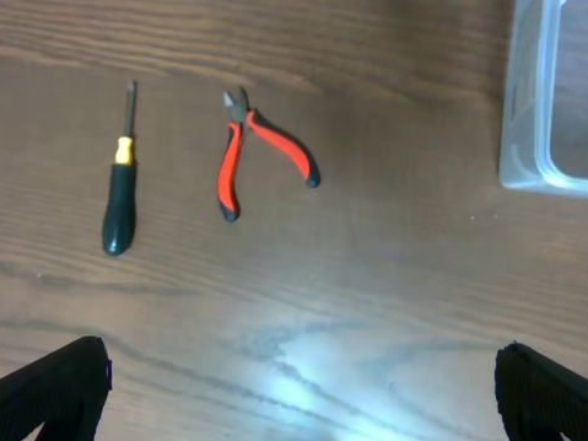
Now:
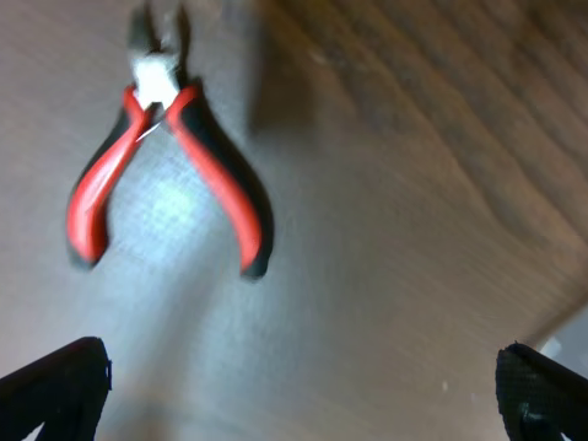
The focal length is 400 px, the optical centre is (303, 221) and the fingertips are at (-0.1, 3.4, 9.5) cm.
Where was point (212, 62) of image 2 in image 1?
[259, 100]
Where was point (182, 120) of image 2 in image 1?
[253, 120]
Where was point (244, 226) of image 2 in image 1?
[296, 154]
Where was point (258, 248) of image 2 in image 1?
[309, 169]
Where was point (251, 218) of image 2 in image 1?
[297, 149]
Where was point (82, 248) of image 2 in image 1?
[228, 205]
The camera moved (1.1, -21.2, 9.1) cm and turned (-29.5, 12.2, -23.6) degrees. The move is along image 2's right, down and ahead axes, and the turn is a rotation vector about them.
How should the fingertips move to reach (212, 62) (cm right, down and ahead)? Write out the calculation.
In image 1: (259, 100)
Lens distortion: small
Without the rotation = (259, 100) rotated by (29.5, -12.2, 23.6) degrees = (267, -240)
Shift in y = -240 - 62 = -302 px
Pixels from centre = -240 - 221 = -461 px
Depth = (focal length · move down - pixels from centre · move ahead) / shift = (400 · (-21.2) - (-461) · 9.1) / (-302) = (-8480 - (-4195.1)) / (-302) = -4284.9 / (-302) = 14.2 cm
Right of the camera = (x - centre x) · depth / focal length = (212 - 303) · 14.2 / 400 = -3.2 cm
Down from the camera = (y - centre y) · depth / focal length = (62 - 221) · 14.2 / 400 = -5.6 cm
From the fingertips = (right, down, depth) - fingertips = (-3.2, -5.6, 14.2) - (-0.1, 3.4, 9.5) = (-3.1, -9.0, 4.7) cm
Between the fingers? no
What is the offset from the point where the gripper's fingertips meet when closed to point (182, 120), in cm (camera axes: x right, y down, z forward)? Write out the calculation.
In image 1: (253, 120)
Lens distortion: small
Without the rotation = (253, 120) rotated by (29.5, -12.2, 23.6) degrees = (248, -209)
Shift in y = -209 - 120 = -329 px
Pixels from centre = -209 - 221 = -430 px
Depth = (focal length · move down - pixels from centre · move ahead) / shift = (400 · (-21.2) - (-430) · 9.1) / (-329) = (-8480 - (-3913)) / (-329) = -4567 / (-329) = 13.9 cm
Right of the camera = (x - centre x) · depth / focal length = (182 - 303) · 13.9 / 400 = -4.2 cm
Down from the camera = (y - centre y) · depth / focal length = (120 - 221) · 13.9 / 400 = -3.5 cm
From the fingertips = (right, down, depth) - fingertips = (-4.2, -3.5, 13.9) - (-0.1, 3.4, 9.5) = (-4.1, -6.9, 4.4) cm
Between the fingers? no
